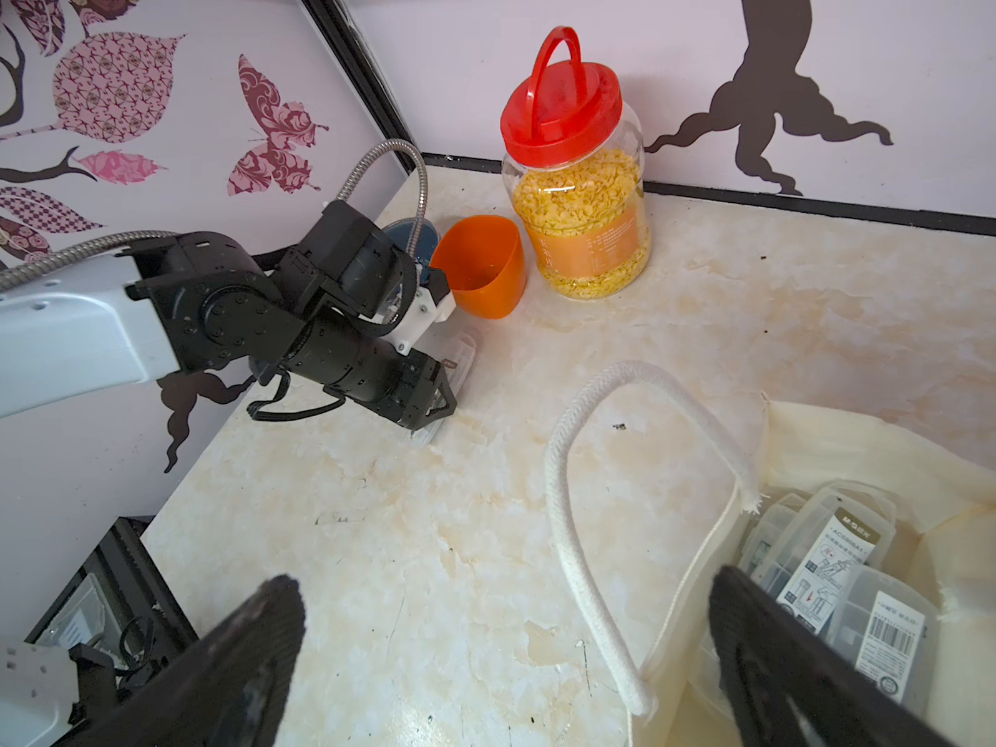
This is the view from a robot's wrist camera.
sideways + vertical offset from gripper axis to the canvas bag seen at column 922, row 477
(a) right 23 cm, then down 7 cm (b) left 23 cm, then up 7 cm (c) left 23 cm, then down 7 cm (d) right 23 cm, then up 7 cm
(a)
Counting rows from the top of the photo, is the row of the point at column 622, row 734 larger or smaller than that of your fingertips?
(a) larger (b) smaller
(a)
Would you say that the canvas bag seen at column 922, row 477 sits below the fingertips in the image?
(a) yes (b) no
(b)
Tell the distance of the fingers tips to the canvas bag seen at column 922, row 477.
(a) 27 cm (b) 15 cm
(a)
